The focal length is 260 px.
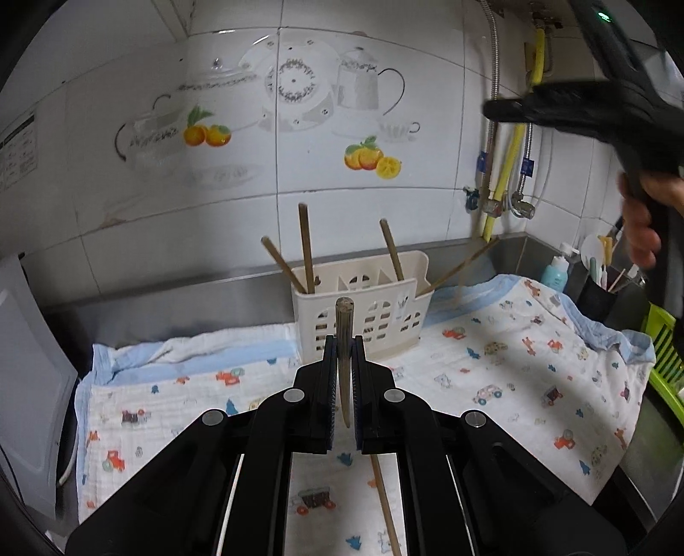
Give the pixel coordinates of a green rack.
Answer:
[663, 351]

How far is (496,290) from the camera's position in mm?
557

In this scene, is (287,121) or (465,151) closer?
(287,121)

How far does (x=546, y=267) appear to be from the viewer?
1.681 ft

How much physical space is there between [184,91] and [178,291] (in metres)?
0.282

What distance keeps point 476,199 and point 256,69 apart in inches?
18.12

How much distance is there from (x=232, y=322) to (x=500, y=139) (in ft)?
2.067

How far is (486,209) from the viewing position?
17.57 inches

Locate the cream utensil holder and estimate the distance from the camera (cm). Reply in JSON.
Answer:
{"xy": [364, 312], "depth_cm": 31.8}

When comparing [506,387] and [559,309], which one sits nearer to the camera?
[506,387]

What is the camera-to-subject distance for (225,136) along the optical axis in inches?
11.15

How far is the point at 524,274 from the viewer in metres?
0.623

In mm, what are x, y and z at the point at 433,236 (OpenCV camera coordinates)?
(177, -81, 500)

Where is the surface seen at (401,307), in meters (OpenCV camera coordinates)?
(0.075, 0.041, 0.340)

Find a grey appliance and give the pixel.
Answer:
(30, 364)

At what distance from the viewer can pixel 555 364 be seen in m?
0.348

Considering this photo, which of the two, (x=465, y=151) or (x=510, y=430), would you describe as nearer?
(x=510, y=430)

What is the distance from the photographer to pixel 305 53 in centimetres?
25.9

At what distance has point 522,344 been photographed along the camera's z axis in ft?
1.314

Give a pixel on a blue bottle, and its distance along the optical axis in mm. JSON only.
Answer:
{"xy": [556, 270], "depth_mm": 478}

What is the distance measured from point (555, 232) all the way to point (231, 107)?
2.479ft

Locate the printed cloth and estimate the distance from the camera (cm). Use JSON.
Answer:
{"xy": [513, 364], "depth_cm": 36.2}

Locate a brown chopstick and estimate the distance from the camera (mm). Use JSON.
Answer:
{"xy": [344, 325], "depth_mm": 115}
